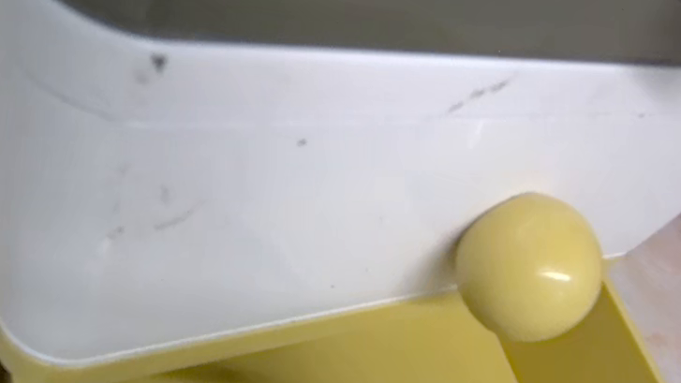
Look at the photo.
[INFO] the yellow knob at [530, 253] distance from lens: 120 mm.
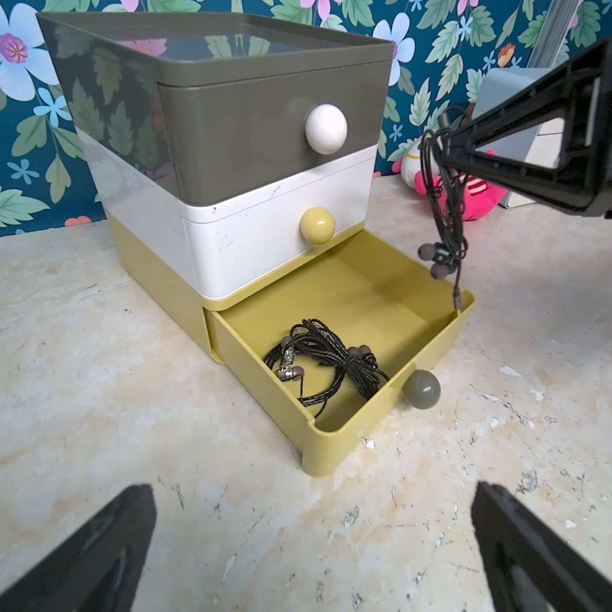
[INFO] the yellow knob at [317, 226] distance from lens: 272 mm.
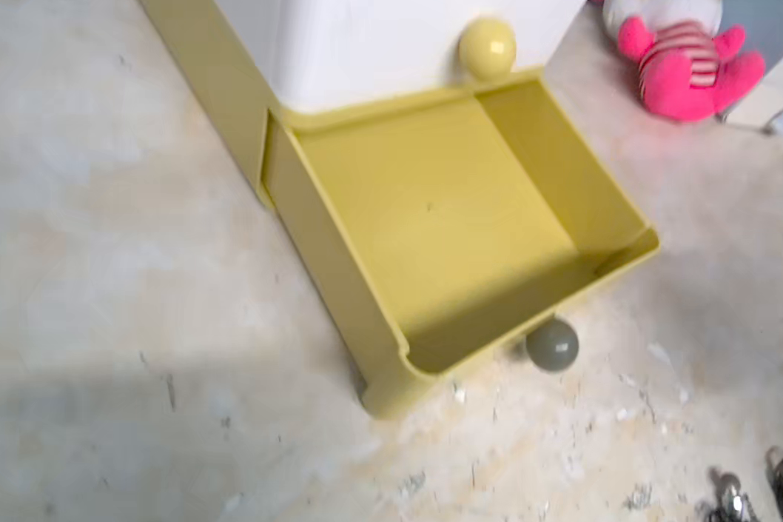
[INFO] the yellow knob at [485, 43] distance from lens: 239 mm.
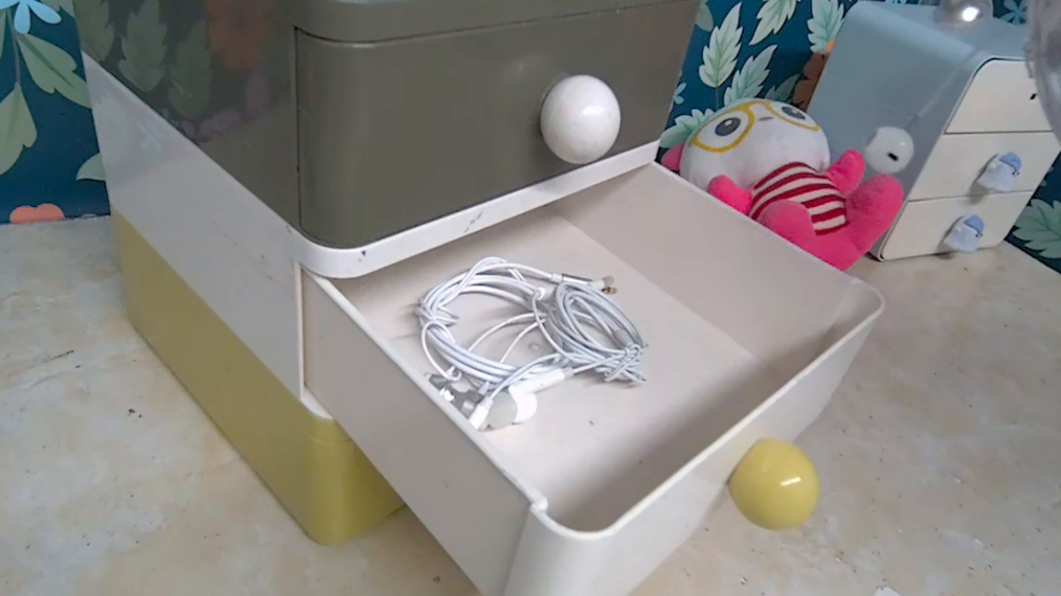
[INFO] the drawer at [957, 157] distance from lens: 552 mm.
